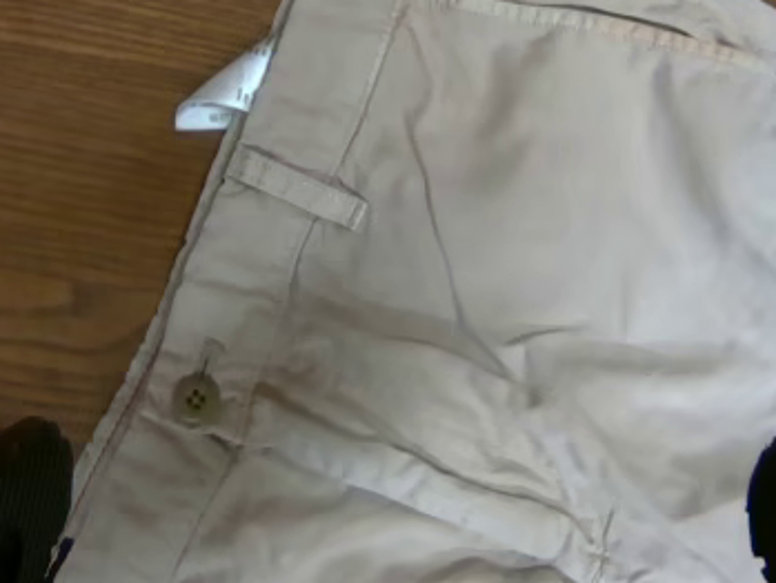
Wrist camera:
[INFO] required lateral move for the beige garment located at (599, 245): right
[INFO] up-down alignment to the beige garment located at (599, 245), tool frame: down by 3.1 inches
